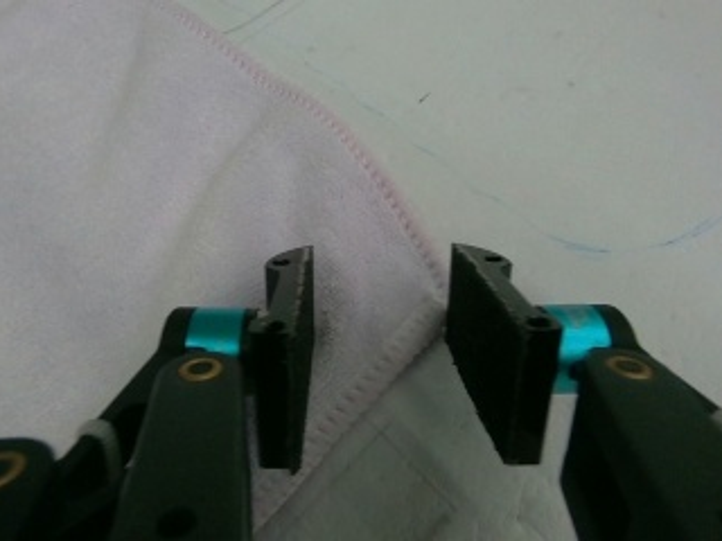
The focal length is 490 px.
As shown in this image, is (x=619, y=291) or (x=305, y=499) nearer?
(x=305, y=499)

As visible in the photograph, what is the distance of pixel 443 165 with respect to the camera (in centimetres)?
12.5

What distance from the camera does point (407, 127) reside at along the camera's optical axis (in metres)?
0.130

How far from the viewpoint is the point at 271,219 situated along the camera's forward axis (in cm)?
10.4

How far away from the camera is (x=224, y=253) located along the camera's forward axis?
10.2 cm

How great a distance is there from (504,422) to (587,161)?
0.079 metres

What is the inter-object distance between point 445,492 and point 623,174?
87mm

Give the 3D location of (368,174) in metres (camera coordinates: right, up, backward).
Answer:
(0.002, 0.020, -0.104)

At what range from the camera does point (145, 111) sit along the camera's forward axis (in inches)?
5.05

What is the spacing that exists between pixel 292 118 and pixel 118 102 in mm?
53

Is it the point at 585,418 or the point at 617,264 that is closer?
the point at 585,418

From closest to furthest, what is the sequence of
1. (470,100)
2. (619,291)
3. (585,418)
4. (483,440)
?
(585,418)
(483,440)
(619,291)
(470,100)

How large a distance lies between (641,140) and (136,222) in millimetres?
125

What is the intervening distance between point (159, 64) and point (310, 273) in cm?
8.8

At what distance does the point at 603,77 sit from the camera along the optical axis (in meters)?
0.134

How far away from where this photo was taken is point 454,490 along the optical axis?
0.084 metres

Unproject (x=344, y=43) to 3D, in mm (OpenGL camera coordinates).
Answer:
(-5, 66, -142)

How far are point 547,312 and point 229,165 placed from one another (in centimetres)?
7.7

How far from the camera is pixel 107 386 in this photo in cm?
9.6

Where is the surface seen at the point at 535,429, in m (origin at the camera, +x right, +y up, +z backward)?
(0.025, -0.023, -0.072)

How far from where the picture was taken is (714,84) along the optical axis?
5.22 inches

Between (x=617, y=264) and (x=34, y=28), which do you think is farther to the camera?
(x=34, y=28)

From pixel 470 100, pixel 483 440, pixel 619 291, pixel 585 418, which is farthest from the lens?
pixel 470 100
